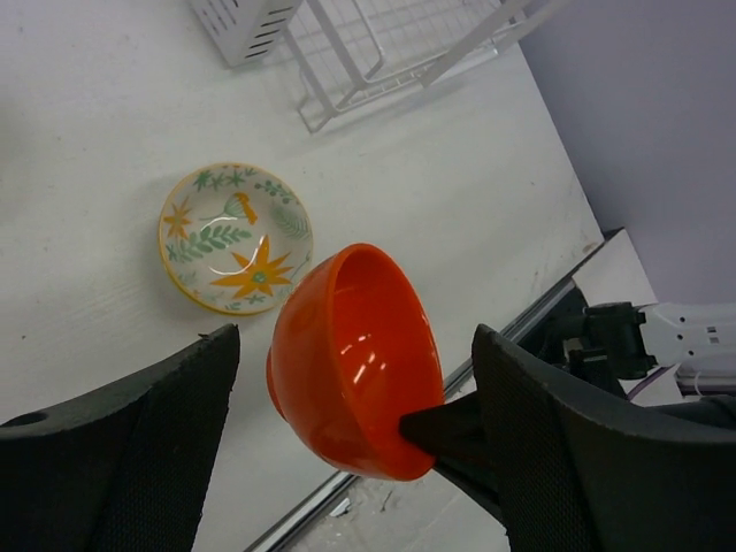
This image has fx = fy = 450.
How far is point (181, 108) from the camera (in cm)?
40.9
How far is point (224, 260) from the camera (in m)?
0.385
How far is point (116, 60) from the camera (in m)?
0.385
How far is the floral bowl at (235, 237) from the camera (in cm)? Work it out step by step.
True size: about 12.2 cm
Edges: (186, 296), (281, 180)
Apparent size = sqrt((281 - 186)^2 + (296 - 180)^2) = 150 px
Distance from the camera = focal length * true size / apparent size = 450 * 12.2 / 150 = 36.6 cm
